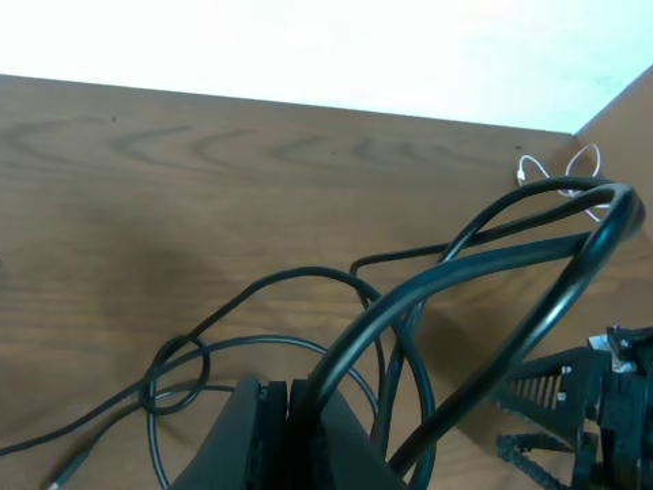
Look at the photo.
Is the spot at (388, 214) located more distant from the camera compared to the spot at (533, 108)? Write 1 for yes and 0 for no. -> 0
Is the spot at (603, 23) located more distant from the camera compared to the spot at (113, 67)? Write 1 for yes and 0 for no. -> 1
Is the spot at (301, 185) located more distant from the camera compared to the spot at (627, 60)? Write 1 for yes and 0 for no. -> 0
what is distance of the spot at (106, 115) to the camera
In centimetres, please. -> 51
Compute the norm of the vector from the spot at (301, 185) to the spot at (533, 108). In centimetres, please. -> 53
